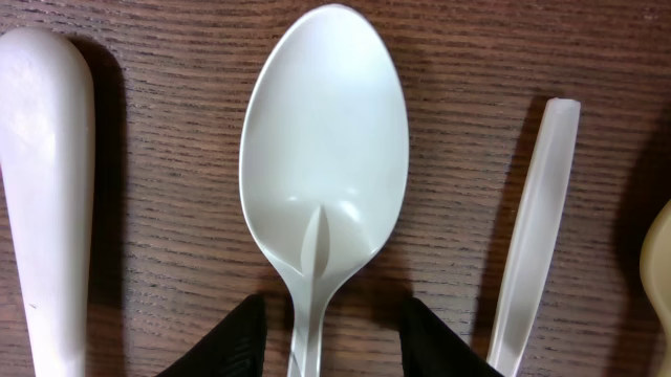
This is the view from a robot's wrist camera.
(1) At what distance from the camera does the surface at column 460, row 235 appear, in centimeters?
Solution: Roughly 9.1 cm.
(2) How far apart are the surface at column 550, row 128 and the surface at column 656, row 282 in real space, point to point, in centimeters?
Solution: Just about 4.8 cm.
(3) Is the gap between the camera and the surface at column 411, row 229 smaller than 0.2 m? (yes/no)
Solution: yes
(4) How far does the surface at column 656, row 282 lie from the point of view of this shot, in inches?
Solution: Its depth is about 3.3 in.
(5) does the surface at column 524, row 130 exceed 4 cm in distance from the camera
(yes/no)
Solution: yes
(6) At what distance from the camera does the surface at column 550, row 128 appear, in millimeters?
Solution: Maybe 80 mm.
